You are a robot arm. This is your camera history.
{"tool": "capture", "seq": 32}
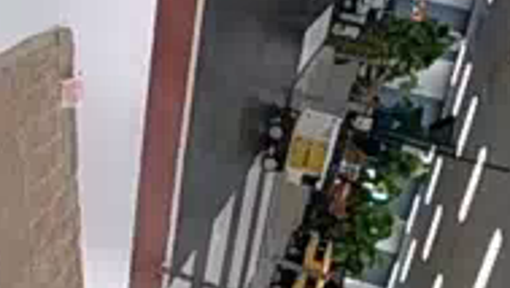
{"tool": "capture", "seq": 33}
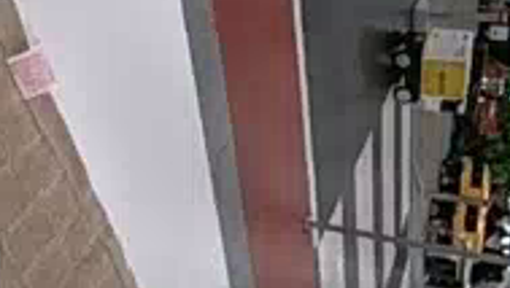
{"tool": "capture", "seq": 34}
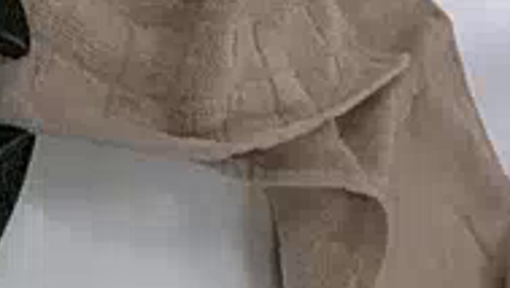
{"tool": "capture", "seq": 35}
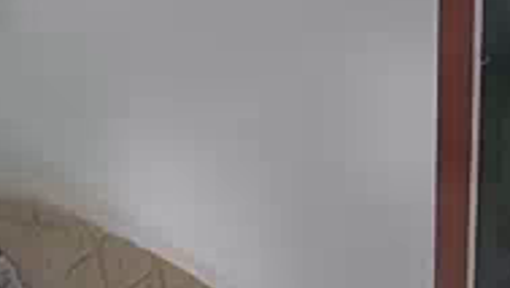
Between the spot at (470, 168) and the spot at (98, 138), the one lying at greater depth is the spot at (470, 168).
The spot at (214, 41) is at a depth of 1.1 feet.
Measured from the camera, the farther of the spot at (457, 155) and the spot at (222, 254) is the spot at (457, 155).
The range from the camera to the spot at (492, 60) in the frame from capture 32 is 32.2 feet.
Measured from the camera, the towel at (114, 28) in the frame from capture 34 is 0.7 feet away.
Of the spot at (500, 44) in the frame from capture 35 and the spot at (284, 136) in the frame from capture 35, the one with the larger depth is the spot at (500, 44) in the frame from capture 35.
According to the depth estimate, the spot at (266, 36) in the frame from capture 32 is 15.9 feet from the camera.
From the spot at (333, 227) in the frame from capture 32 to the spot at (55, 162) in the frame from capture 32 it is 34.0 feet.
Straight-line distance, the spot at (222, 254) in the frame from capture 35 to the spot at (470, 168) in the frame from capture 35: 9.7 feet.
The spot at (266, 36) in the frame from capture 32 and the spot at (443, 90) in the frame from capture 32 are 31.5 feet apart.
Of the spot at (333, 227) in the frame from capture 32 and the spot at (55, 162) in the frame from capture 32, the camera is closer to the spot at (55, 162) in the frame from capture 32.
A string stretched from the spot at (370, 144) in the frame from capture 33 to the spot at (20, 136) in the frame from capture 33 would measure 15.8 feet.
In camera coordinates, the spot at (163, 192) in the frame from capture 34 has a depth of 0.8 feet.
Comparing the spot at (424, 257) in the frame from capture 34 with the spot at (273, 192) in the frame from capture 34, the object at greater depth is the spot at (424, 257) in the frame from capture 34.
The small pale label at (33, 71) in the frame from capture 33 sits 1.0 feet from the camera.
